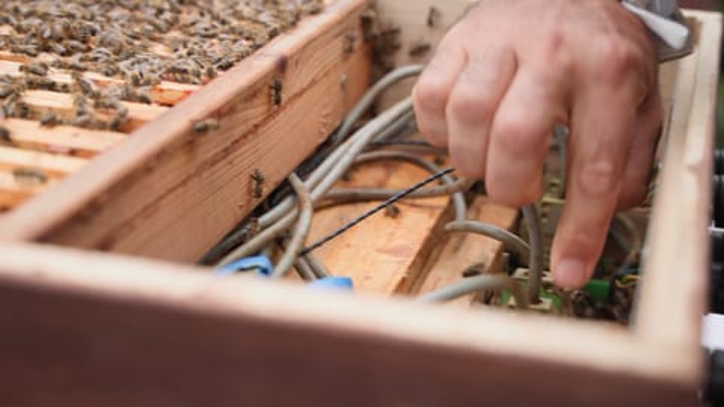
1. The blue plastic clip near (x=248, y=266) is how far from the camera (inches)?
24.2
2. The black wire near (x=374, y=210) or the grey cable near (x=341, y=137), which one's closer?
black wire
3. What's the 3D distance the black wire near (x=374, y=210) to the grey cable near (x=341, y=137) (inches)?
4.5
